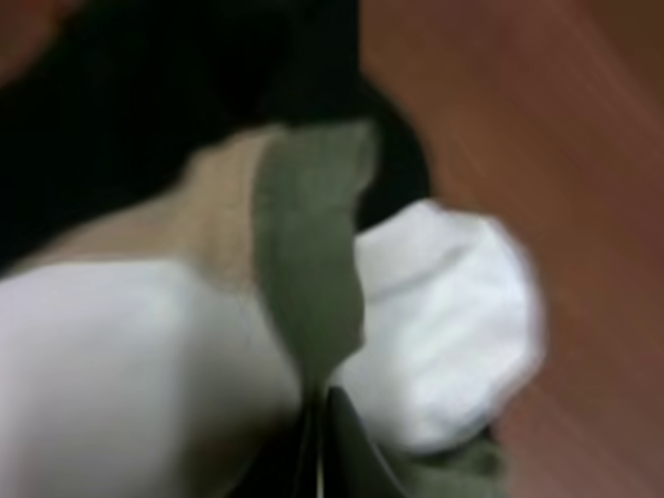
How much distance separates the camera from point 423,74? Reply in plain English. Point 423,74 appears at a camera distance of 30.2 centimetres.
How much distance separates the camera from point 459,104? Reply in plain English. Point 459,104 appears at a camera distance of 30.7 centimetres.
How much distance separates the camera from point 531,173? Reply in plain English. Point 531,173 appears at a camera distance of 31.9 centimetres.
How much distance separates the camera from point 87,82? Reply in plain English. Point 87,82 appears at a camera distance of 22.8 centimetres.
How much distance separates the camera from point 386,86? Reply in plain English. Point 386,86 appears at a camera distance of 29.0 centimetres.
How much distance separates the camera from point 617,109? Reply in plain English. Point 617,109 appears at a camera distance of 35.9 centimetres.
